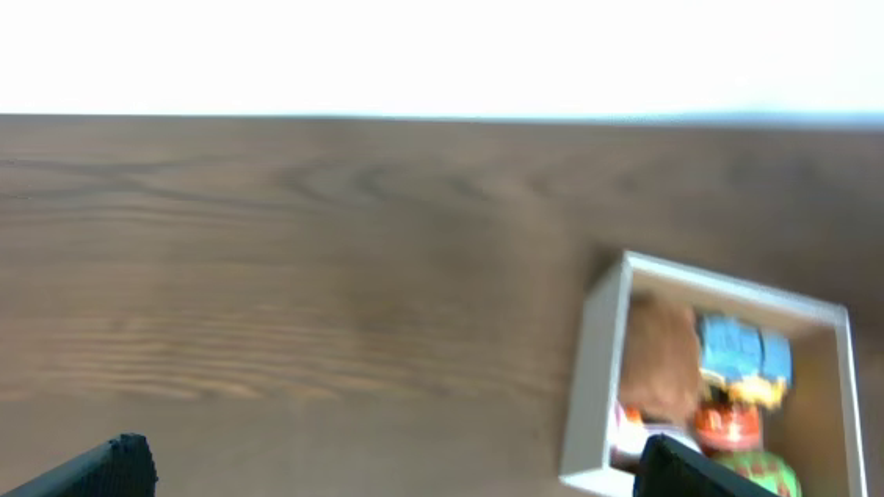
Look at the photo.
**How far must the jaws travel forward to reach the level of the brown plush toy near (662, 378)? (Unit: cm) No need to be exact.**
27

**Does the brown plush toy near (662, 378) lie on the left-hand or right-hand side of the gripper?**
right

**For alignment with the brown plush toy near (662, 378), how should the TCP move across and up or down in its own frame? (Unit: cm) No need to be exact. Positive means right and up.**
23, -18

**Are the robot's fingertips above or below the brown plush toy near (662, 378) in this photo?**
below

